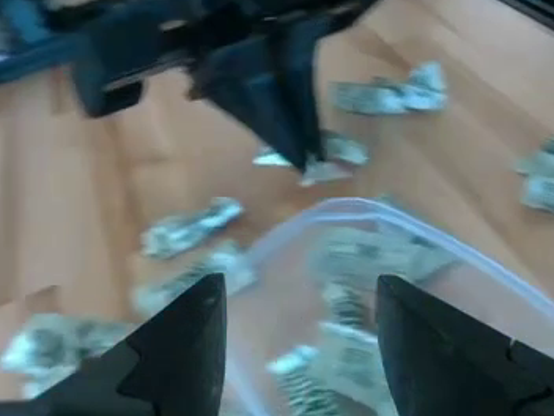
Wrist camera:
For this image, is the spot at pixel [419, 29] less than 24 cm away from the camera? Return JSON.
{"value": false}
the depth at the spot at pixel [35, 89]? [centimetres] Return JSON.
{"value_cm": 44}
Give me the direct distance from the spot at pixel [419, 29] to the spot at pixel [210, 93]. [centimetres] Return JSON.
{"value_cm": 20}
Which is nearer to us in this shot, the spot at pixel [304, 202] or the spot at pixel [408, 407]? Return JSON.
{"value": "spot at pixel [408, 407]"}
Figure out whether the spot at pixel [340, 46] or the spot at pixel [210, 93] is nearer the camera. Return JSON.
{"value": "spot at pixel [210, 93]"}
Find the depth of the spot at pixel [477, 156]. [centimetres] Return JSON.
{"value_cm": 29}
What is the true 3D distance from the spot at pixel [35, 89] to the spot at pixel [340, 46]? [centimetres] Return JSON.
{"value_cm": 27}
